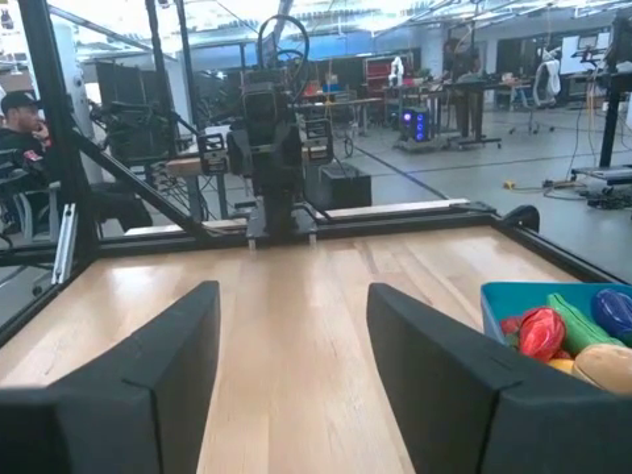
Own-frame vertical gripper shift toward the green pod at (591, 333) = down
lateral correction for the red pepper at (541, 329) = right
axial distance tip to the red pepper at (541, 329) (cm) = 17.7
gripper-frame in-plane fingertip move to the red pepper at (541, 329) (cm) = 20.4 right, then 12.4 down
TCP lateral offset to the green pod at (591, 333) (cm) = 25.1 right
